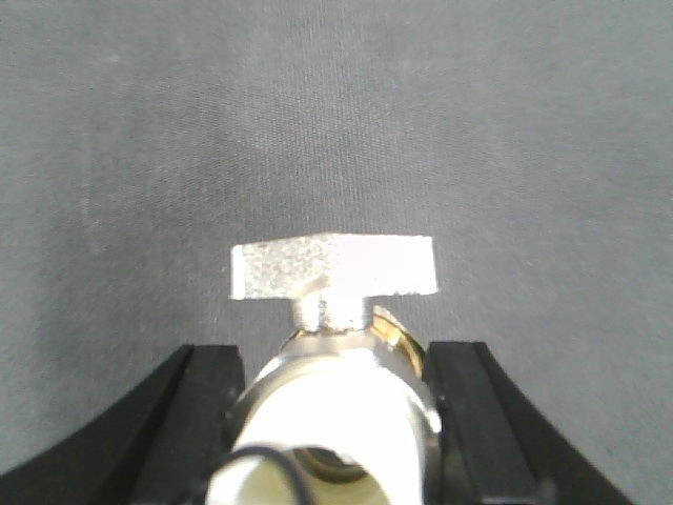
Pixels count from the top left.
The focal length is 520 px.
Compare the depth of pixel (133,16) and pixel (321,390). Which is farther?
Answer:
Pixel (133,16)
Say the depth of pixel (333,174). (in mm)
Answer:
Approx. 287 millimeters
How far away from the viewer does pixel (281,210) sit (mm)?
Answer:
Approx. 284 millimeters
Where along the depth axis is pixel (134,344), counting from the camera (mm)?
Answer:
Approx. 272 millimeters
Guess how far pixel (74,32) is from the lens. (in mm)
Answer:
Approx. 304 millimeters
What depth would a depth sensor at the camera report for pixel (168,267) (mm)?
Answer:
Approx. 279 millimeters
